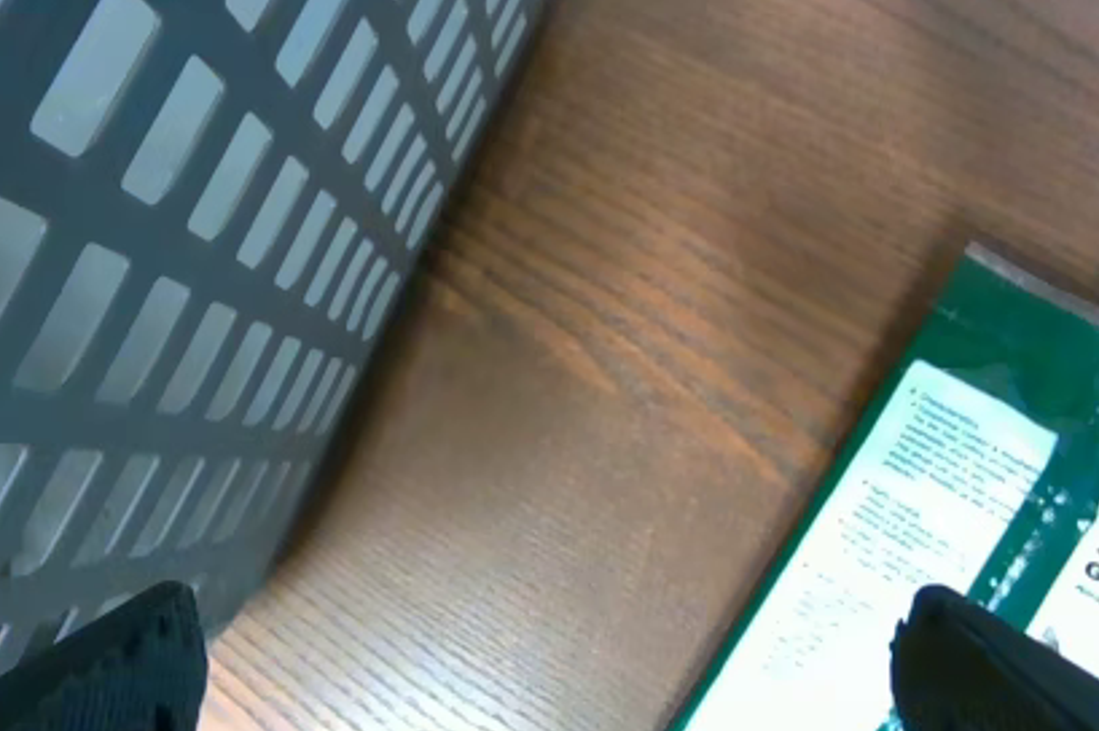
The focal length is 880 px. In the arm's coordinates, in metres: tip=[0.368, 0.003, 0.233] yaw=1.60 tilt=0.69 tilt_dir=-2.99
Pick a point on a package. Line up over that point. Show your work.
Package: at (1068, 477)
Where the gripper would land: (600, 562)
Error right in the picture: about 0.152 m
Error up in the picture: about 0.030 m
Picture right, in the arm's axes = (cos(yaw), sin(yaw)) = (cos(1.60), sin(1.60)) = (-0.029, 1.000)
Picture up, in the arm's axes = (-sin(yaw), cos(yaw)) = (-1.000, -0.029)
Move = error right * picture right + error up * picture up = 0.152 * (-0.029, 1.000) + 0.030 * (-1.000, -0.029) = (-0.034, 0.151) m
Target = tip + move = (0.368, 0.003) + (-0.034, 0.151) = (0.334, 0.154) m
Length of the move = sqrt((-0.034)^2 + 0.151^2) = 0.155 m
Already lined up (within 0.02 m)? 0.155 >= 0.02, so no
